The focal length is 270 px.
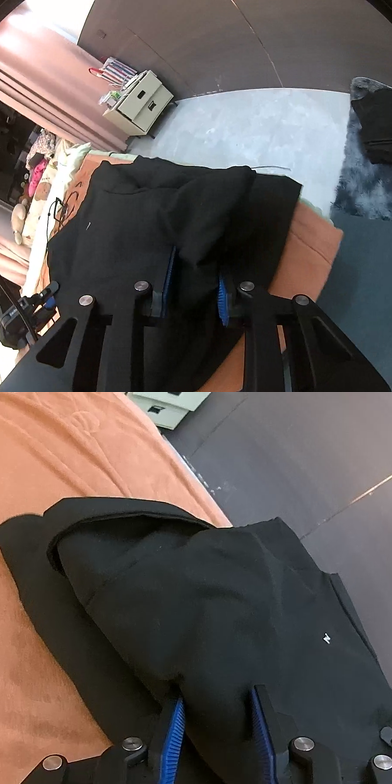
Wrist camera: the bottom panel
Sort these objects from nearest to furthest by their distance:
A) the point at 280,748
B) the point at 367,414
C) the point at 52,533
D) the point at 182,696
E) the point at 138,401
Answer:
the point at 280,748 < the point at 182,696 < the point at 52,533 < the point at 367,414 < the point at 138,401

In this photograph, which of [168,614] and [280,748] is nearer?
[280,748]

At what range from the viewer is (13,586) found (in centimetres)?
15.8

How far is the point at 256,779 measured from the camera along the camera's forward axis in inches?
4.19

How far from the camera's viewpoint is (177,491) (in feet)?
1.071

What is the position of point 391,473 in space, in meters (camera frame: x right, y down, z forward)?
(0.734, -0.474, 0.760)

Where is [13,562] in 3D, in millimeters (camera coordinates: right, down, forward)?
(-129, -22, 157)

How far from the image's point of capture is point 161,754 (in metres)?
0.068

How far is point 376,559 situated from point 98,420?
1.049 meters

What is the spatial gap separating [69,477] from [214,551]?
19.0 centimetres

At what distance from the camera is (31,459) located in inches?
8.56

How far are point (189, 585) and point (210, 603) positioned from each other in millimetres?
13

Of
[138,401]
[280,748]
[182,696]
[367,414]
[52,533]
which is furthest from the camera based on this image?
[138,401]

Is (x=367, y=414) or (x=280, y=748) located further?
(x=367, y=414)

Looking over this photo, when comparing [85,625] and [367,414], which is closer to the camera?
[85,625]

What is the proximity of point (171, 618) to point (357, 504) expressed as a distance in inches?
42.04

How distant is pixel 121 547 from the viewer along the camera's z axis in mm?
138

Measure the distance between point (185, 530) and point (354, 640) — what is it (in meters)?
0.210

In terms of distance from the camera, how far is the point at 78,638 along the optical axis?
0.493 ft

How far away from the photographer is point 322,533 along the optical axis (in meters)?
1.014

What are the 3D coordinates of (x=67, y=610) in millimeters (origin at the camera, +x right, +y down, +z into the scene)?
(-80, 12, 152)

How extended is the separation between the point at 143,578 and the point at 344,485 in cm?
106.9

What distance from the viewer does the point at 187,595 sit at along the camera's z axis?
120 millimetres
